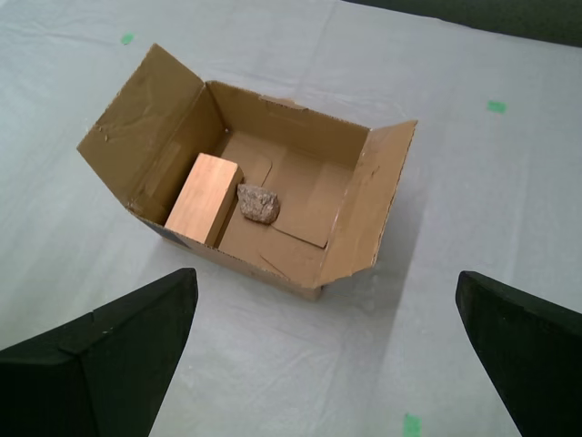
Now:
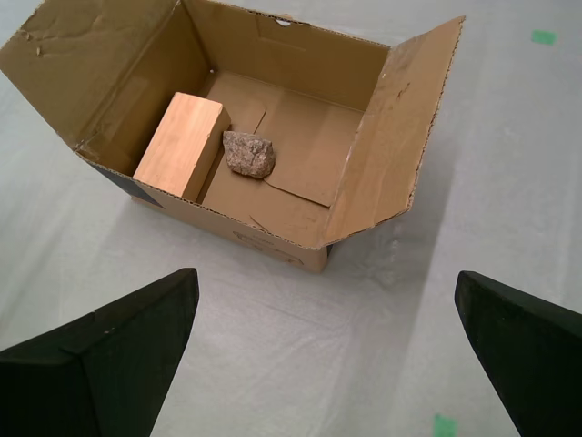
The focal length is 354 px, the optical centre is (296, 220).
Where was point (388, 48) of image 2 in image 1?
[368, 130]
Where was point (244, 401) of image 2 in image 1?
[255, 403]
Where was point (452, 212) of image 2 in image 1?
[421, 252]
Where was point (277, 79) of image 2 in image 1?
[281, 141]
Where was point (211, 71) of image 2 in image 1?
[226, 130]
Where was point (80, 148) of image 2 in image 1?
[130, 206]
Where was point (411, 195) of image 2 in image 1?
[375, 255]
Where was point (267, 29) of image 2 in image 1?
[275, 109]
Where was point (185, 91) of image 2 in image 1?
[207, 152]
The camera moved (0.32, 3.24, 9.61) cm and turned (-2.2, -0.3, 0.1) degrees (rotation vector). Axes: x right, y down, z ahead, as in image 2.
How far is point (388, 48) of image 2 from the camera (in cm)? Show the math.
In image 1: (368, 130)
Lens distortion: small
With the camera's turn undone = (368, 130) rotated by (2.2, 0.3, -0.1) degrees = (371, 115)
Shift in y = 115 − 48 = 67 px
Pixels from centre = 115 − 220 = -105 px
Depth = (focal length × move down − pixels from centre × move ahead) / shift = (354 × 3.24 − (-105) × 9.61) / 67 = (1146.96 − (-1009.05)) / 67 = 2156.01 / 67 = 32.2 cm
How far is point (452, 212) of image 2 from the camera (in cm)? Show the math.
In image 1: (421, 252)
Lens distortion: small
With the camera's turn undone = (421, 252) rotated by (2.2, 0.3, -0.1) degrees = (423, 238)
Shift in x = 423 − 452 = -29 px
Pixels from centre = 423 − 296 = 127 px
Depth = (focal length × move right − pixels from centre × move ahead) / shift = (354 × 0.32 − 127 × 9.61) / (-29) = (113.28 − 1220.47) / (-29) = -1107.19 / (-29) = 38.2 cm
